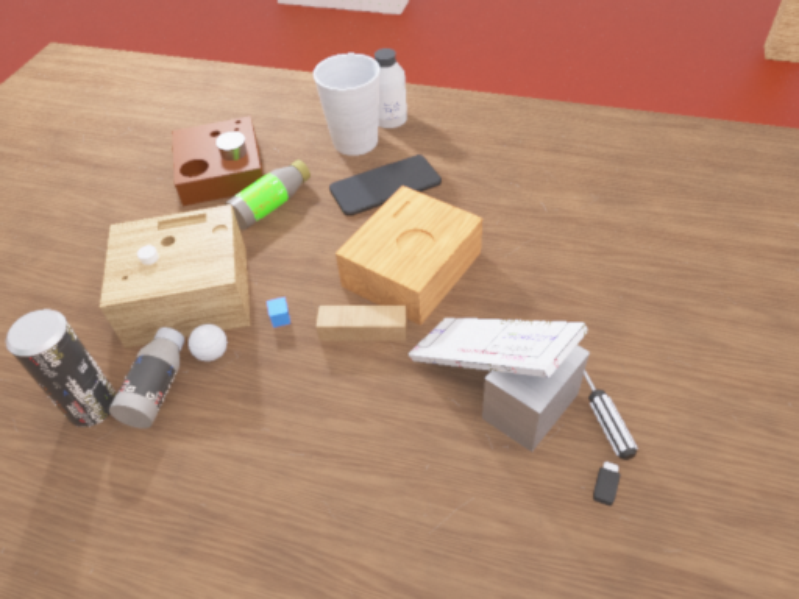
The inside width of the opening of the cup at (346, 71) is 3 in.
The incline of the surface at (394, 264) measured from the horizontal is 0 deg.
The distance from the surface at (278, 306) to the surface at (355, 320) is 4 in.
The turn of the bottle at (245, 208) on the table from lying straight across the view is 49 deg.
